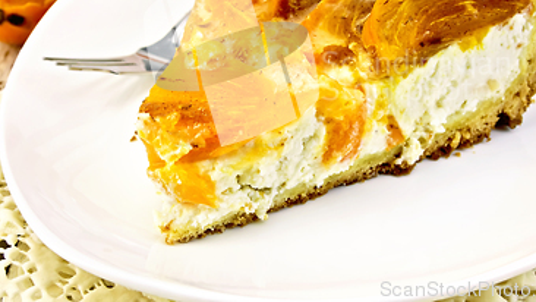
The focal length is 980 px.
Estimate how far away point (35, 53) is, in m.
0.32
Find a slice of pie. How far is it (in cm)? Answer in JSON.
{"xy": [343, 75], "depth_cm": 27.9}
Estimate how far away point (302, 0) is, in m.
0.30
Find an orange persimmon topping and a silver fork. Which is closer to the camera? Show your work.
Orange persimmon topping: pixel (438, 15), depth ≈ 28.4 cm
Silver fork: pixel (135, 59), depth ≈ 32.6 cm
Depths: 28.4 < 32.6
Closer: orange persimmon topping
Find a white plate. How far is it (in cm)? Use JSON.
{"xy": [321, 233], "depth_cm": 27.1}
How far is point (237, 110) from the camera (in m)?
0.26
